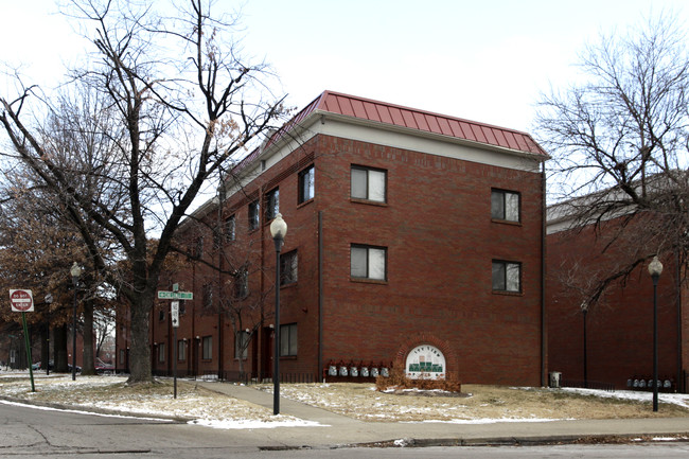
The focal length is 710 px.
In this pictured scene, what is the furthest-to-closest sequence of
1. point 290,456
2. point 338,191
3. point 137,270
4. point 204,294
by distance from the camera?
1. point 204,294
2. point 338,191
3. point 137,270
4. point 290,456

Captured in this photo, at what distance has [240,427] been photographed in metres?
13.7

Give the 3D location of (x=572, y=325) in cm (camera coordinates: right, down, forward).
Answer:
(1203, 508, 3734)

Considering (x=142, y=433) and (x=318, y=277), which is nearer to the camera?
(x=142, y=433)

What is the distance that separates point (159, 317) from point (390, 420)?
3726cm

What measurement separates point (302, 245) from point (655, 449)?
53.0 feet

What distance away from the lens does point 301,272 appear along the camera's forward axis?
26.8 metres

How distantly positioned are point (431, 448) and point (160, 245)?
1196 cm

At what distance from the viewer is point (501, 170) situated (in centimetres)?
3000

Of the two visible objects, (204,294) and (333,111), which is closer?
(333,111)

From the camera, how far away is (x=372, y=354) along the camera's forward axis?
84.8ft

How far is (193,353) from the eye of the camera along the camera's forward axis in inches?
1629

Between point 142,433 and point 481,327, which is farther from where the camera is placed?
point 481,327

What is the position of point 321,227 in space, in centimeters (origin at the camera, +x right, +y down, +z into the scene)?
(-81, -8, 2533)

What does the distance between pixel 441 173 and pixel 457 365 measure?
7.55 meters

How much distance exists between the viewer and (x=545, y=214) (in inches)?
1198

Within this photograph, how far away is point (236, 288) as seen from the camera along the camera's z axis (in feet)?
102

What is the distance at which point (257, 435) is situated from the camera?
508 inches

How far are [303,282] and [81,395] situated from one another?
9.44 meters

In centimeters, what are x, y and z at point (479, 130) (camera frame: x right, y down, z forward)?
(566, -413, 2972)

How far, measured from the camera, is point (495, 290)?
29297mm

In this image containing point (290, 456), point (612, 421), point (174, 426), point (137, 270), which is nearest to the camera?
point (290, 456)

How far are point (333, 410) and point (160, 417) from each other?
4.35m
